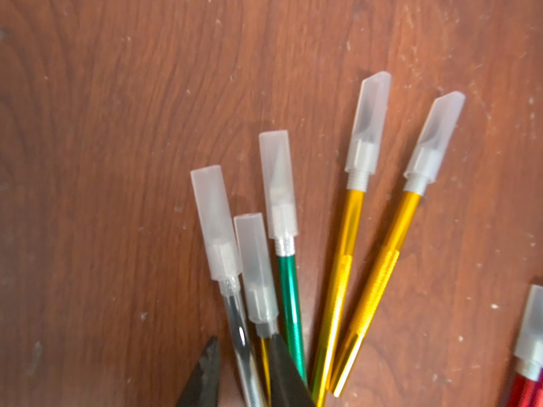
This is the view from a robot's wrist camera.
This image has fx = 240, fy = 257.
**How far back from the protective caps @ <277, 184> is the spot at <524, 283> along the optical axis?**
60 mm.

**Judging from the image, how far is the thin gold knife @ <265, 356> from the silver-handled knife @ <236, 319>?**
19 mm.

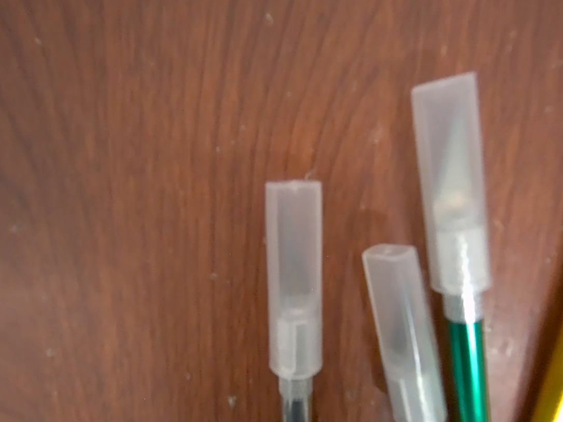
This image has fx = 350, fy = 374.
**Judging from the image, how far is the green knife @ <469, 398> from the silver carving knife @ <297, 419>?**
42 mm.

